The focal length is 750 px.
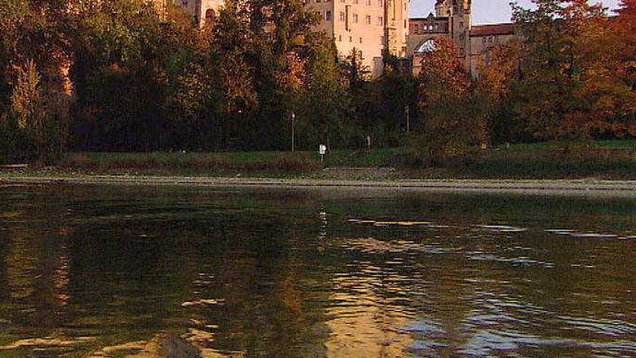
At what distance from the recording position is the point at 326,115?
7920 cm

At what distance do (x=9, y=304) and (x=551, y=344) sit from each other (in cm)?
728

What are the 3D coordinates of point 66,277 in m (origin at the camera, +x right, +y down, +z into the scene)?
(-4.48, 1.76, 13.11)

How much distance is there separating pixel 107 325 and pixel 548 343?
530 cm

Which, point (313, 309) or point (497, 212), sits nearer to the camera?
point (313, 309)

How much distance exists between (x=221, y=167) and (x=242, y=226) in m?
47.3

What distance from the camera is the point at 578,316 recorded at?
10.8 m

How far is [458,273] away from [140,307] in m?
6.49

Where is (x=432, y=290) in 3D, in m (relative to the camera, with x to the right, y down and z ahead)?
(1.84, 1.80, 12.62)

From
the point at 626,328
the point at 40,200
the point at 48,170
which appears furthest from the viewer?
the point at 48,170

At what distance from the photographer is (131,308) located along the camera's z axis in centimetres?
1052

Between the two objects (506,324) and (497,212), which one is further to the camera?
(497,212)

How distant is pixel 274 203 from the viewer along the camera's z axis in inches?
1410

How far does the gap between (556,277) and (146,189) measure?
39131 mm

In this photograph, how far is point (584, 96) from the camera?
58019 millimetres

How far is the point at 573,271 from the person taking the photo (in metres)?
15.2

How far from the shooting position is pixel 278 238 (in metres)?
20.3

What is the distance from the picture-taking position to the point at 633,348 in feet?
29.3

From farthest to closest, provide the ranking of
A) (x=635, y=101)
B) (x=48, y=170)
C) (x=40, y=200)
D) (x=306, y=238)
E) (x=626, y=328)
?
(x=48, y=170), (x=635, y=101), (x=40, y=200), (x=306, y=238), (x=626, y=328)

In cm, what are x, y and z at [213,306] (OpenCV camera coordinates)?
(-152, 184, 1089)

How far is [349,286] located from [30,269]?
6.10m

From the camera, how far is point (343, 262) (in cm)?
1594

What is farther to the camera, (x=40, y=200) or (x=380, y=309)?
(x=40, y=200)
